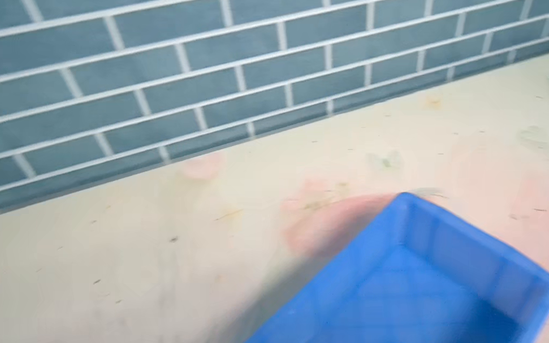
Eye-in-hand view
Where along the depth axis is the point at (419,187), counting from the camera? ~15.3 inches
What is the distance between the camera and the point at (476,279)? ~11.2 inches
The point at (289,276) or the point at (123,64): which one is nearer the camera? The point at (289,276)
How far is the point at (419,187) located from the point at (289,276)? ~6.8 inches
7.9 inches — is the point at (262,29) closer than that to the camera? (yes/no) No
